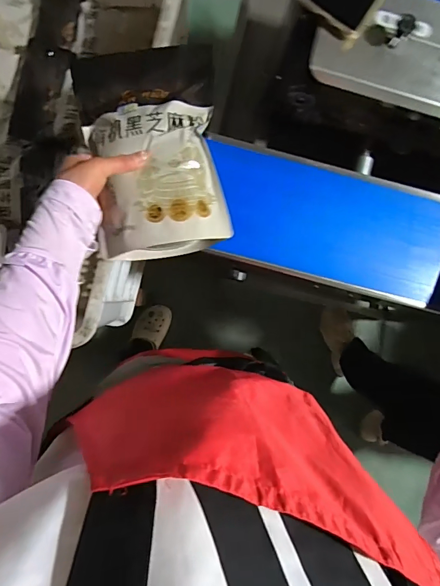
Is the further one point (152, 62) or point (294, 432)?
point (152, 62)

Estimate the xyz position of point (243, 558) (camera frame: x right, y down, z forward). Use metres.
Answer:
(0.011, 0.122, 0.186)

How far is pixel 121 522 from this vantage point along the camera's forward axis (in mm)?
183

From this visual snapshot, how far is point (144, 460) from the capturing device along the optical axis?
0.213 meters

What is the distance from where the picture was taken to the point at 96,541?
17.4 centimetres

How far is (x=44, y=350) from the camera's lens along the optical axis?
1.191ft

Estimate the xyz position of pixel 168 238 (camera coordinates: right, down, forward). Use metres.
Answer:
(-0.057, -0.061, 0.451)

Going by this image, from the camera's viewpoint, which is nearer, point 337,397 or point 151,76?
point 151,76

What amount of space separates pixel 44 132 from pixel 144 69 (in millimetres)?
301

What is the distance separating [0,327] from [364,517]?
30.0 cm

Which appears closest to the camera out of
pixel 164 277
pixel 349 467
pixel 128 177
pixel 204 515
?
pixel 204 515

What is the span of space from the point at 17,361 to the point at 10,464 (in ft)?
0.288

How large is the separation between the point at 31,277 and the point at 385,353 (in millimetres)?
1311

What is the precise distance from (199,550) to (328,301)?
4.024 ft

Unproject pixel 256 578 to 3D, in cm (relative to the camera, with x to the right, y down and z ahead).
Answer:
(1.6, 12.8, 18.3)

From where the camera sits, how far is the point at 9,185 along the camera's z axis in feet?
2.372

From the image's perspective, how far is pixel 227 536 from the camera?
190 mm

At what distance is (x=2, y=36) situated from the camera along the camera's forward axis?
29.56 inches

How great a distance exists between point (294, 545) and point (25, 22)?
2.959 ft

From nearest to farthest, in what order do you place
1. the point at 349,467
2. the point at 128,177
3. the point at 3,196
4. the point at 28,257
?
1. the point at 349,467
2. the point at 28,257
3. the point at 128,177
4. the point at 3,196

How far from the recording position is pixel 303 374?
57.79 inches

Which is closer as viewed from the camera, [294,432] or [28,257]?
[294,432]

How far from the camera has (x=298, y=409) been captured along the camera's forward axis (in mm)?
346
